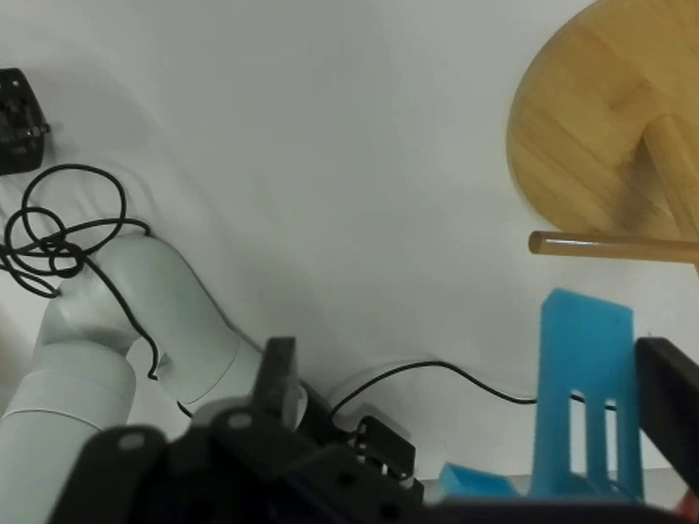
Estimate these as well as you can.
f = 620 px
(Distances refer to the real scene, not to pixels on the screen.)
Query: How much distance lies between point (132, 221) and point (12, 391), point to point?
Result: 316 millimeters
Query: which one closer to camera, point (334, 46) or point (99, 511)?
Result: point (99, 511)
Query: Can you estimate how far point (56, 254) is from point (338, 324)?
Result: 218 millimeters
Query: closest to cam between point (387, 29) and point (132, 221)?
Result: point (387, 29)
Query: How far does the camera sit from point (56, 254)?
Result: 440 millimeters
